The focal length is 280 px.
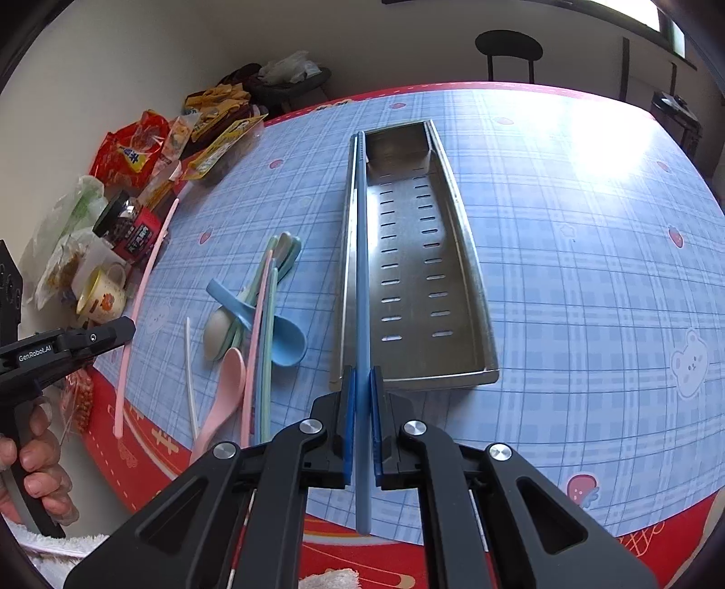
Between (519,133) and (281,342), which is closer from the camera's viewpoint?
(281,342)

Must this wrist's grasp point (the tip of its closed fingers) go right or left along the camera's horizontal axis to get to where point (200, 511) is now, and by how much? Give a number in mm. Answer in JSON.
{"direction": "left", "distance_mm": 36}

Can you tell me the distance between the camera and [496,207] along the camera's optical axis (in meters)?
0.23

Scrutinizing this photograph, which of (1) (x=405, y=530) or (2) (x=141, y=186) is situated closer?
(1) (x=405, y=530)

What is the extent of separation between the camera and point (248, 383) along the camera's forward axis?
0.20 metres

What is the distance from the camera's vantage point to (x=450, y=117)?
0.33m

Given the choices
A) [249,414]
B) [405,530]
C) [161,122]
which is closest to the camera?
[405,530]

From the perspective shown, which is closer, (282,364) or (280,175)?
(282,364)

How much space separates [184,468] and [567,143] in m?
0.58

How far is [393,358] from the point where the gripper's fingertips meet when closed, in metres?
0.07

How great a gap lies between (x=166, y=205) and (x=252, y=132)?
0.24 m

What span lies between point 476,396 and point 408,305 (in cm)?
8.6

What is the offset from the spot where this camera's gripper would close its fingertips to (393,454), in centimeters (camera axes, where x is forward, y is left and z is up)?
(-6.2, -0.8, -0.5)

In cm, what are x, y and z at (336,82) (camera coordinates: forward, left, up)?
(97.4, 11.0, 99.1)

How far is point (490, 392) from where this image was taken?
0.543 ft

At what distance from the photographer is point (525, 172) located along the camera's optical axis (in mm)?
239

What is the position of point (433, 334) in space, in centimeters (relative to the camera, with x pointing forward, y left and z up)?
(19.8, -5.3, -2.4)

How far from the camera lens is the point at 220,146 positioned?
0.45m

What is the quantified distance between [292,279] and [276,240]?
0.04 meters

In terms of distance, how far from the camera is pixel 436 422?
169mm

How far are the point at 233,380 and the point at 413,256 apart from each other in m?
0.18

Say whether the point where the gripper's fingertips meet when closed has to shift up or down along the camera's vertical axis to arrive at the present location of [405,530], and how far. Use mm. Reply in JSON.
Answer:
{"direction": "down", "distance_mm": 115}

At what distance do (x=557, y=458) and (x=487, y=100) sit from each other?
47.6 centimetres

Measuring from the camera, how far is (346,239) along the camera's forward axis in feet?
0.69

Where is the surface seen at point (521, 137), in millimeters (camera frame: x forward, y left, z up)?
(266, -204, 208)

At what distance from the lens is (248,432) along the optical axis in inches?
7.46

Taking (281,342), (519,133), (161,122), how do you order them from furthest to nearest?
(161,122) > (519,133) > (281,342)
